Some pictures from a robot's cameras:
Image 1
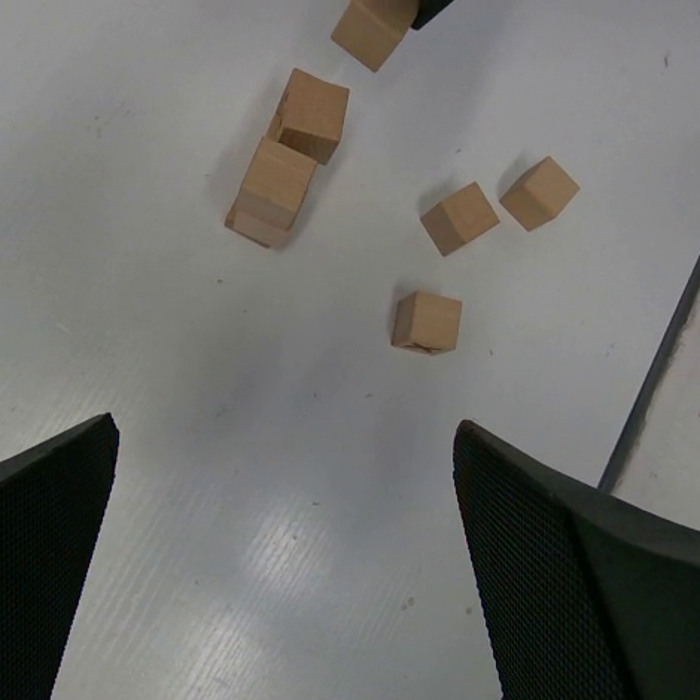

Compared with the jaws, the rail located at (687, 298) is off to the right.
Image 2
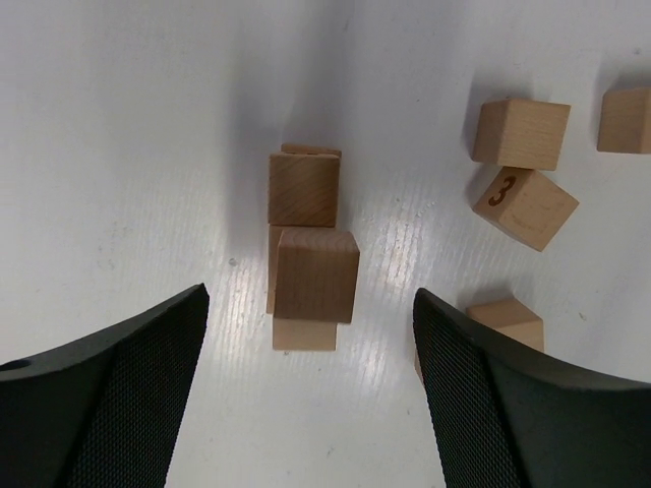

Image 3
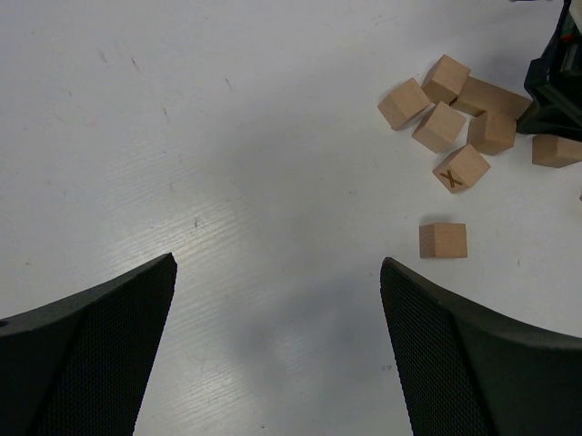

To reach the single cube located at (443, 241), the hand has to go right.
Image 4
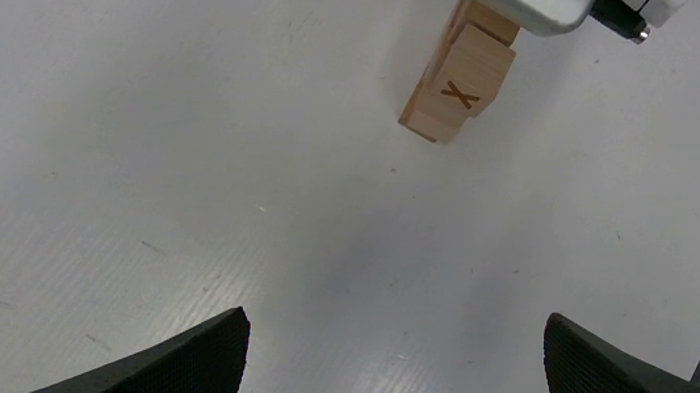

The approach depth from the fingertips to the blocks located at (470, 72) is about 6.1 inches.
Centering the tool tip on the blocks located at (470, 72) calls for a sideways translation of 1.3 inches to the right.
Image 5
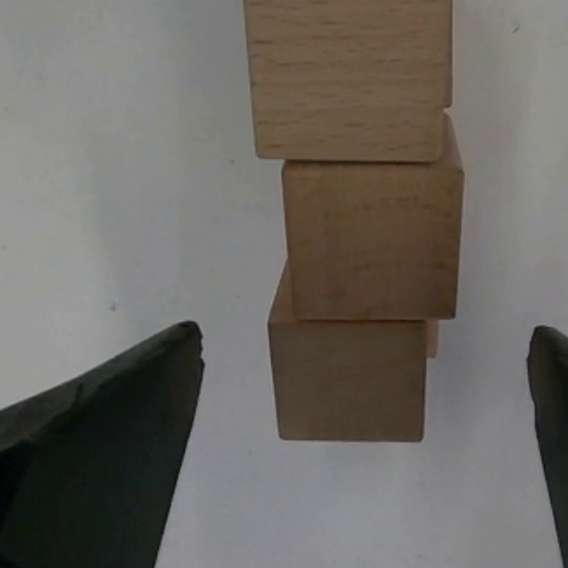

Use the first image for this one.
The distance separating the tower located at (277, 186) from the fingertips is 6.5 inches.
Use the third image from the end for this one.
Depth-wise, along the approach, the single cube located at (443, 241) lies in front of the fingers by 3.9 inches.
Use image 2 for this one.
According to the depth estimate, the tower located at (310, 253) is 5.7 inches from the camera.
